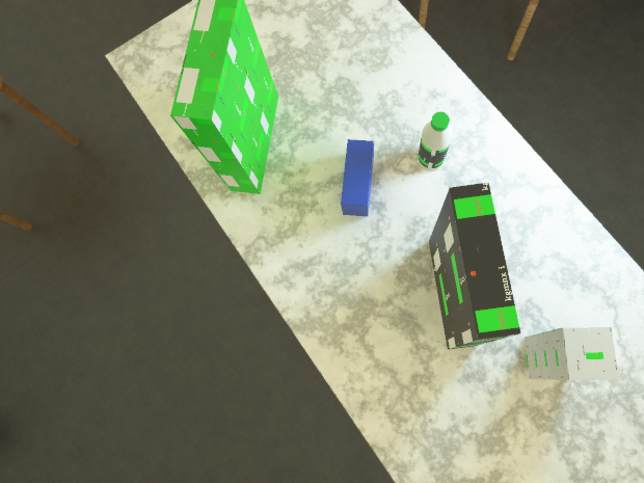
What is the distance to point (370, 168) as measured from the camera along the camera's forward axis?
36.65 inches

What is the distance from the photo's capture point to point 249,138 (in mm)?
901

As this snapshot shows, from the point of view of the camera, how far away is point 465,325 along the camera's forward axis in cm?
69.1

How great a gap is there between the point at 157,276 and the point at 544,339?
4.911ft

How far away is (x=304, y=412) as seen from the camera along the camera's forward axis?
174.4 cm

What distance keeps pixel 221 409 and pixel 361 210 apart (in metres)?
1.135

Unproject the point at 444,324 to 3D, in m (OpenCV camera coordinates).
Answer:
(0.220, 0.149, 0.898)

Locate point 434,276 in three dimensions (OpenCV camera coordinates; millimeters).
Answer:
(211, 65, 933)

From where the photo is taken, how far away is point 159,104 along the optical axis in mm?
1087

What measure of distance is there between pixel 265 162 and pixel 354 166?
194 mm

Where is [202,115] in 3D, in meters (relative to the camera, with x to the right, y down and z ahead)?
(-0.167, -0.176, 0.721)

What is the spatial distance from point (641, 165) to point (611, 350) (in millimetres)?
1458

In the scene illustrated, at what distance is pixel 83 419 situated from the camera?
1821 mm

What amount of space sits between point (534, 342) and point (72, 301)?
5.557 ft

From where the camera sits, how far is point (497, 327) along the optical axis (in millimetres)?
620

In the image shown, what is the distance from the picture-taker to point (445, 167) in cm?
98.5

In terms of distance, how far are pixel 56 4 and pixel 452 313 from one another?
2.335 meters

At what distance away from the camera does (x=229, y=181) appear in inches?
37.94
